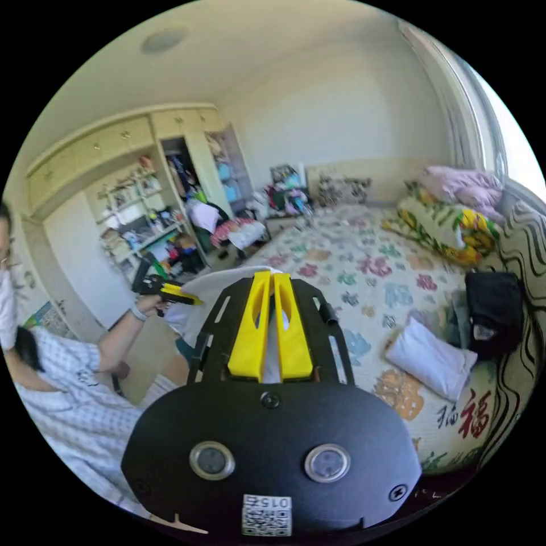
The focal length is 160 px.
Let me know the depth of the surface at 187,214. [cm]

Estimated at 220 cm.

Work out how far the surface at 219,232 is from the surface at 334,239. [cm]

The distance is about 131 cm.

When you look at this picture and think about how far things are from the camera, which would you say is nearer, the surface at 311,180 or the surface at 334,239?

The surface at 334,239 sits closer.

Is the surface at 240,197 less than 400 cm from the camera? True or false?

true

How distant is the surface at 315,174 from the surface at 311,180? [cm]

~9 cm

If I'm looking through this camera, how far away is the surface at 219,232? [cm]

It's 183 cm away.

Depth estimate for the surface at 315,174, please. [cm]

Approximately 199 cm.

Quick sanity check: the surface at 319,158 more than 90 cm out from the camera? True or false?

true

